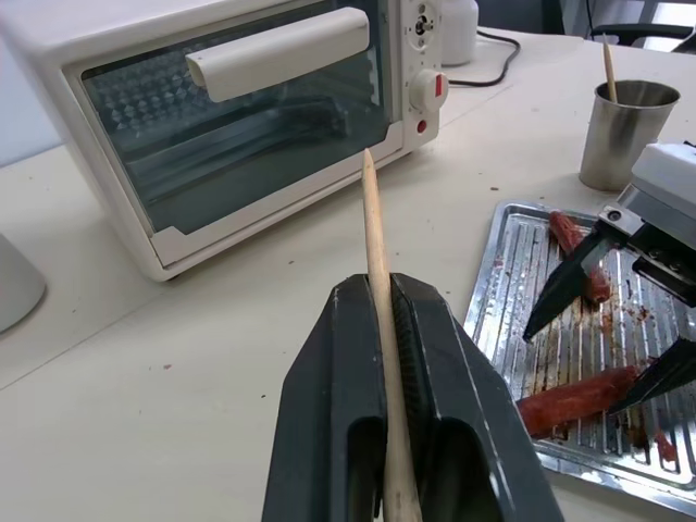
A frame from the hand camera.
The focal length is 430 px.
| the cup at [624, 125] end-to-end length (mm) | 96 |
| farther from viewpoint the thin pale wooden skewer at [402, 506] vs the sausage at [555, 407] | sausage |
| range the sausage at [555, 407] to the cup at [624, 125] (mm) | 258 |
